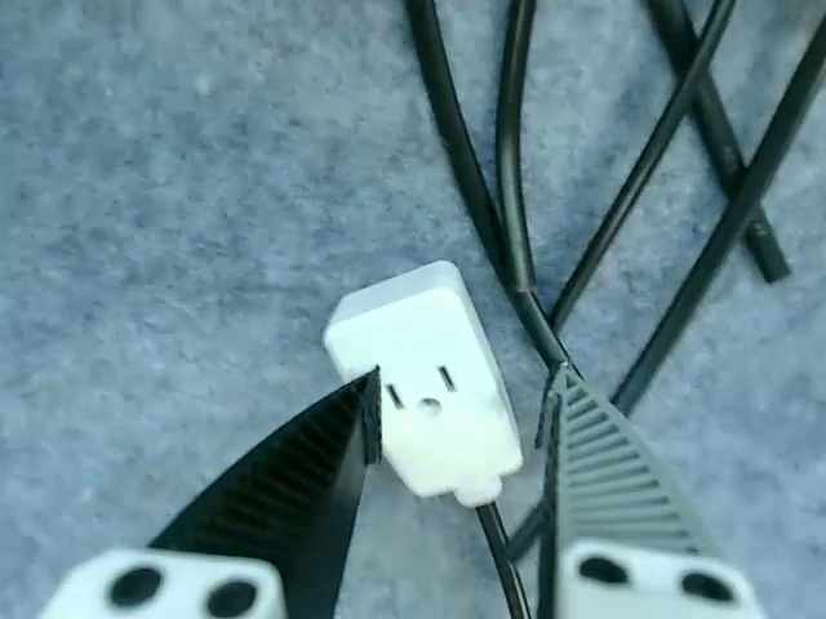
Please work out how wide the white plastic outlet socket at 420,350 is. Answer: ~2.7 centimeters.
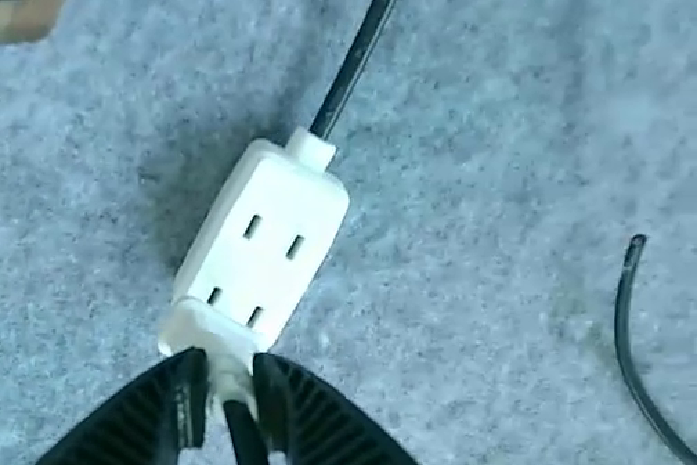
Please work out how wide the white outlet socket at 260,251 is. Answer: ~2.9 centimeters.
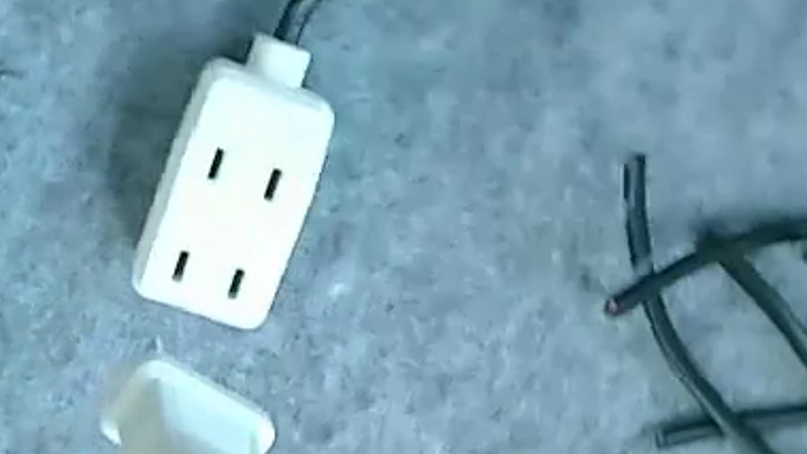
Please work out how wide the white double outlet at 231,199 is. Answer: ~3.0 centimeters.
